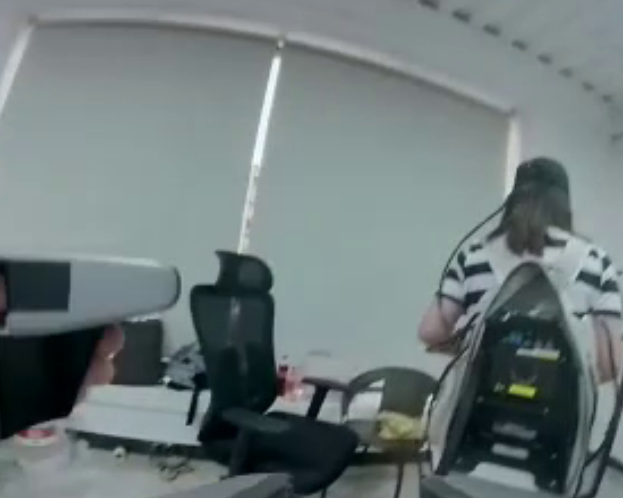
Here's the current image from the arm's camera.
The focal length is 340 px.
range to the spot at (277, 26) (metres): 2.18
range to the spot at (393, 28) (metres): 2.22
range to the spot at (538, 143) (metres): 2.39
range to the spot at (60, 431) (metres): 1.46
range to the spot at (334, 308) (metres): 2.34
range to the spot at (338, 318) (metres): 2.34
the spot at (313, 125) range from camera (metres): 2.36
